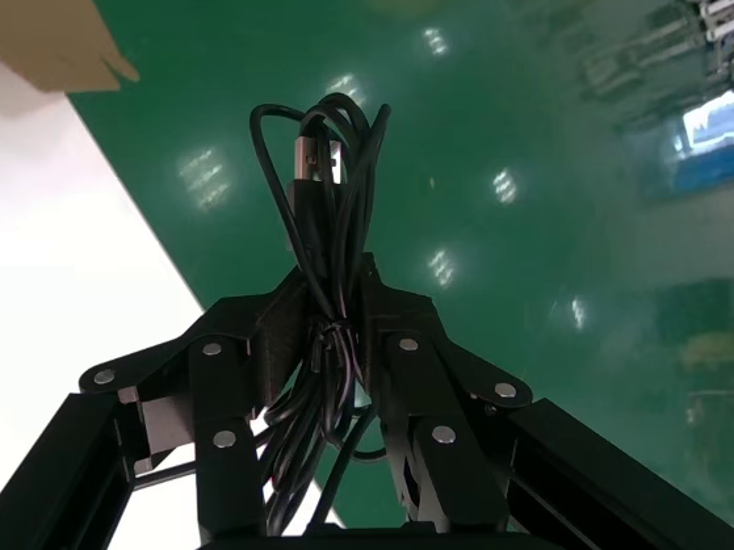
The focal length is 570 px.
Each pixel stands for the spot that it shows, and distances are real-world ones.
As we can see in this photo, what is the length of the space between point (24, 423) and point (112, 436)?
28.6cm

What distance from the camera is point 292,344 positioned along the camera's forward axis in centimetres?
13.8

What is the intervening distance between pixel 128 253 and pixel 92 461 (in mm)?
333

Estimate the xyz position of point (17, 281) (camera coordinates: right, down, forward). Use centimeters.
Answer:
(-21.6, 0.4, 33.1)

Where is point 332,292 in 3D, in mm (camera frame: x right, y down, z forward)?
(-9, 4, 144)

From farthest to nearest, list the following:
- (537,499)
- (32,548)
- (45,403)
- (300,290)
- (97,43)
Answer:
(97,43) > (45,403) > (300,290) > (537,499) > (32,548)

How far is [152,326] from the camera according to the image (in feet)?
1.28

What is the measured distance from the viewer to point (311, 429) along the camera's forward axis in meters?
0.14

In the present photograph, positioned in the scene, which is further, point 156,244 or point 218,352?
point 156,244

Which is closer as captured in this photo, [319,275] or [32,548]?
[32,548]

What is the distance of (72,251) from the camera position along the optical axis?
0.36 meters

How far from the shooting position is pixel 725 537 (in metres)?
0.08

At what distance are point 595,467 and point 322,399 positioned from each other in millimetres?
70

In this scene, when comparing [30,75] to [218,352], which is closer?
[218,352]

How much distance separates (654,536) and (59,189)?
1.255 feet

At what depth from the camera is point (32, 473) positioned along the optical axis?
0.249ft

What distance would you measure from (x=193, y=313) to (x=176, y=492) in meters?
0.13

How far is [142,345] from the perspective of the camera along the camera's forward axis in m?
0.38

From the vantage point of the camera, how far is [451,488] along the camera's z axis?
0.08 m

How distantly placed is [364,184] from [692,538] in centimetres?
9.9

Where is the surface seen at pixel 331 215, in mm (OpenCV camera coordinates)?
(-9, -15, 148)

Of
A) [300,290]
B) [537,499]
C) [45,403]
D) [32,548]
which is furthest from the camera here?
[45,403]

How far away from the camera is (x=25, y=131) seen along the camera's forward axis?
13.81 inches
